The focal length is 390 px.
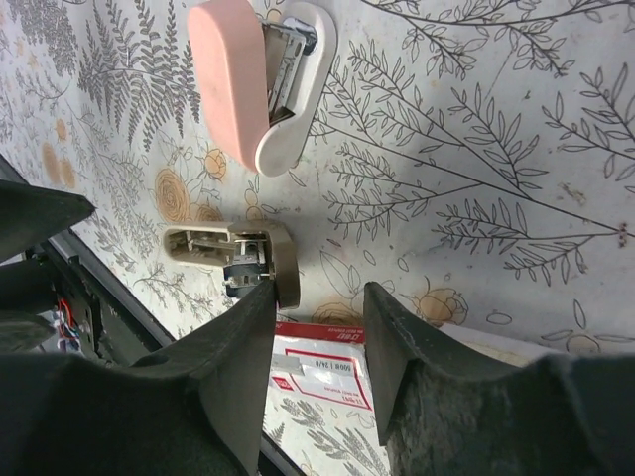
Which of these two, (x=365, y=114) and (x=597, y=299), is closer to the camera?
(x=597, y=299)

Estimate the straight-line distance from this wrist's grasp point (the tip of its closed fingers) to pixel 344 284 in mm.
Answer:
29

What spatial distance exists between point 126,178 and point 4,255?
0.09m

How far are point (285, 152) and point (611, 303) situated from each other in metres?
0.13

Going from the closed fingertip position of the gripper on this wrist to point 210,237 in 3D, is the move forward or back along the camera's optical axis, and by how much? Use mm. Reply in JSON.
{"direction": "forward", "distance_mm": 52}

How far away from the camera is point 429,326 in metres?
0.10

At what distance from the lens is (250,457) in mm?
96

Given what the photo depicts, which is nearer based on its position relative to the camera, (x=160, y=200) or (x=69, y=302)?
(x=160, y=200)

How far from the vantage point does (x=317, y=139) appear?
165 mm

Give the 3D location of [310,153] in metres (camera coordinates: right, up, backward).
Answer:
(-0.005, 0.039, -0.170)

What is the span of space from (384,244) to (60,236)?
41.0 cm

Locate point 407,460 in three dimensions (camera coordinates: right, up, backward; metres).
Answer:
(0.017, -0.043, -0.075)

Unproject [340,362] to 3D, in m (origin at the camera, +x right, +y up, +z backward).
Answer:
(0.008, -0.050, -0.163)

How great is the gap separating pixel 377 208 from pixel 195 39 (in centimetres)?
8.7

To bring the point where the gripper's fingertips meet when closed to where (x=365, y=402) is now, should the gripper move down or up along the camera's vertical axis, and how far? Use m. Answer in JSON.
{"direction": "down", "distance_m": 0.048}

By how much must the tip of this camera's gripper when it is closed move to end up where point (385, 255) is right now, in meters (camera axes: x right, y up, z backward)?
(0.027, 0.013, -0.009)

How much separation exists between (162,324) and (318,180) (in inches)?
8.18

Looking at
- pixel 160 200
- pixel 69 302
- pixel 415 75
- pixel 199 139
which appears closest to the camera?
pixel 415 75

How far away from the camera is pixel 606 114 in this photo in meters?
0.10

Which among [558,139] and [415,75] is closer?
[558,139]

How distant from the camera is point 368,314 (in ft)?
0.42

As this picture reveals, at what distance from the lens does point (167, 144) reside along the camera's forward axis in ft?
0.78

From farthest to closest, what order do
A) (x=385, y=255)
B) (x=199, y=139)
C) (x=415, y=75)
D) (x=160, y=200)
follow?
(x=160, y=200)
(x=199, y=139)
(x=385, y=255)
(x=415, y=75)

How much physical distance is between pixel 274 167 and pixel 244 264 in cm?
4.3

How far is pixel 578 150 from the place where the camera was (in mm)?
108

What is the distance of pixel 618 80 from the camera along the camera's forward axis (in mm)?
99

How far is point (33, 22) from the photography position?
320 millimetres
